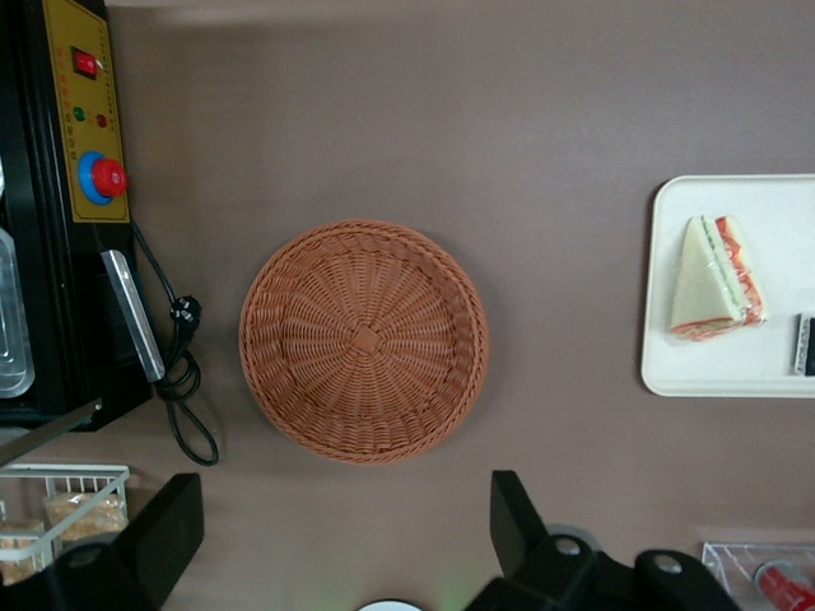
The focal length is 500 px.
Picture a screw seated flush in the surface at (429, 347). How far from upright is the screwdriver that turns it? Around 6°.
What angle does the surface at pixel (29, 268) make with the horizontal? Around 1°.
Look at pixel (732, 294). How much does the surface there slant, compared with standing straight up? Around 52°.
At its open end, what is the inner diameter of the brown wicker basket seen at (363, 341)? Around 10.9 in.
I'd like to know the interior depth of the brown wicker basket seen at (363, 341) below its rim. Around 1.9 in.
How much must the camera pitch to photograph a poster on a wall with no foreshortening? Around 80°.
